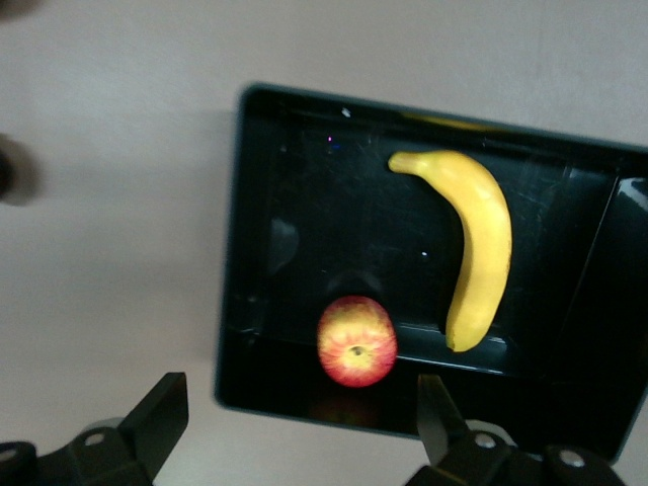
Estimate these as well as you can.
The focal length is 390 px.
How much farther forward along the approach axis is the box at x=327, y=225 than the fingertips?
0.203 metres ahead.
I'm teleoperating. How do I nudge the gripper in its own frame to get to the banana at x=456, y=174?
It's 0.113 metres right, 0.107 metres up and 0.158 metres forward.
Where does the box at x=327, y=225 sit, left or right, with respect to the gripper?
Easy: right.
From the tips of the fingers, how far forward along the approach axis is the apple at x=356, y=336?
Roughly 0.155 metres ahead of the tips.
